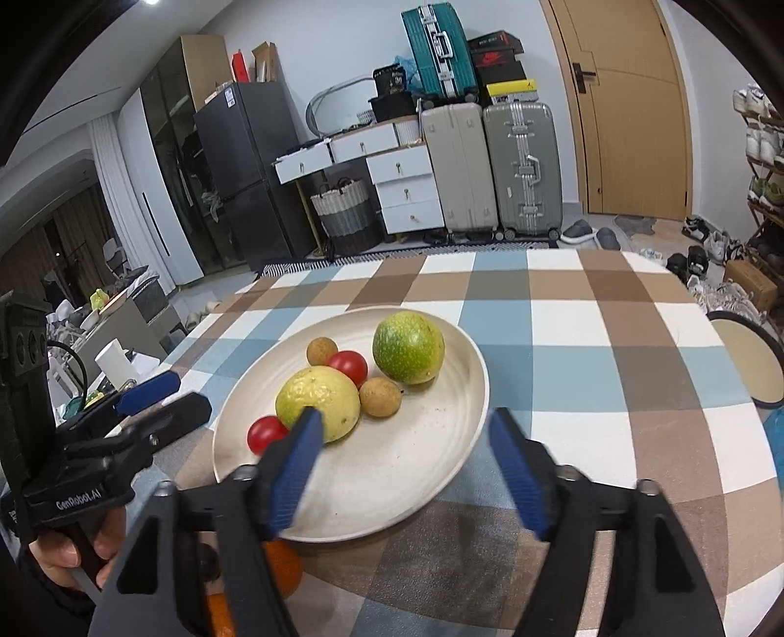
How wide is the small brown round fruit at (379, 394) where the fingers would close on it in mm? Just about 27 millimeters.
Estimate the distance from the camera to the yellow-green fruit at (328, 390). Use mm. Depth: 178 millimeters.
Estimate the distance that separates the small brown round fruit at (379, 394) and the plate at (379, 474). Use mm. That's roughly 51 millimeters.
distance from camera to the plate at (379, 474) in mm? About 170 millimeters from the camera.
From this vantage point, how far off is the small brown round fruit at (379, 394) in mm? 192 millimeters or so.
